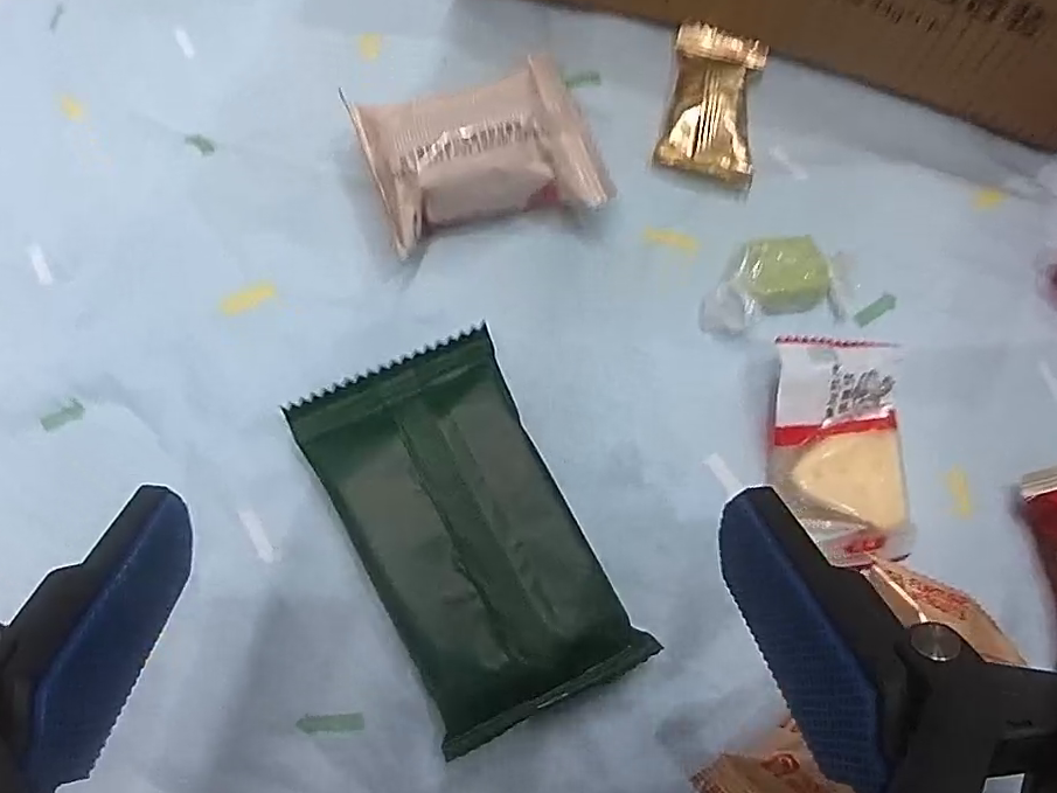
Q1. Packing a shelf left to right in the order shown in the photo, does the gold candy near 707,123 go in before or after the dark green packet near 493,586?
(A) before (B) after
A1. (B)

Q2. If the gold candy near 707,123 and the dark green packet near 493,586 were both pushed leftward across the camera's view, which of the gold candy near 707,123 or the dark green packet near 493,586 would be in the lead?
(A) the gold candy (B) the dark green packet
A2. (B)

